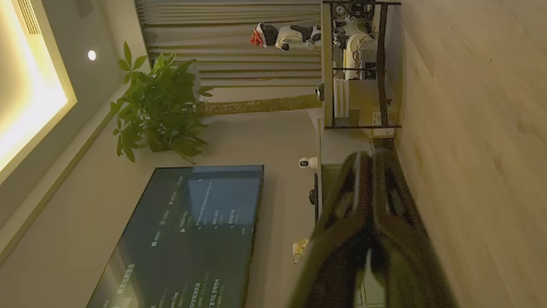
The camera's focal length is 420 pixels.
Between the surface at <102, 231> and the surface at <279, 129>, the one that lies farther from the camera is the surface at <279, 129>.
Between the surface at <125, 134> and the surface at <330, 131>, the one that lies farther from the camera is the surface at <125, 134>.
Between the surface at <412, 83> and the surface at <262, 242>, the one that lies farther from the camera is the surface at <262, 242>.
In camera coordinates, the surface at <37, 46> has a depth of 10.7 feet.
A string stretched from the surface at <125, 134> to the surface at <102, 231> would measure 2.8 feet.
